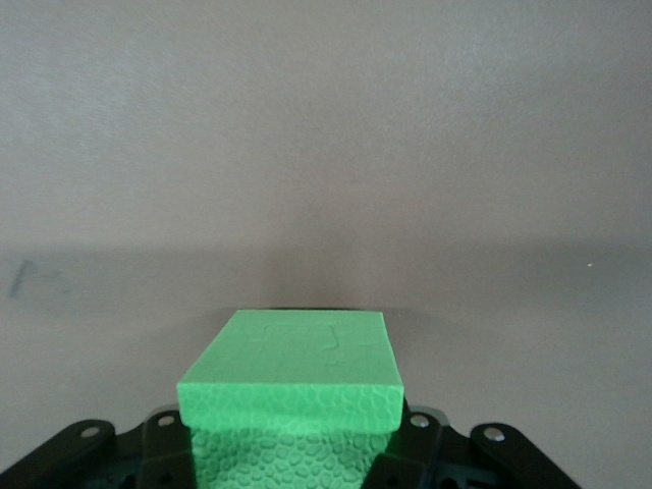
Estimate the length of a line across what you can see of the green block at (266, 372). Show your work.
True span ≈ 5.8 cm
Edges: (186, 372), (398, 372)
Apparent span = 398 - 186 = 212 px
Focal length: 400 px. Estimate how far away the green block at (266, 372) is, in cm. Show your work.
Distance = focal length × true span / apparent span = 400 × 5.8 / 212 = 10.9 cm
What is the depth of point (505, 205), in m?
0.173
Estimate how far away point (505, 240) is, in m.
0.176
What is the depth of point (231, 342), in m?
0.128
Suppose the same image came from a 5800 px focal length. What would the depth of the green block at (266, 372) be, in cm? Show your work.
Distance = focal length × true span / apparent span = 5800 × 5.8 / 212 = 158.7 cm
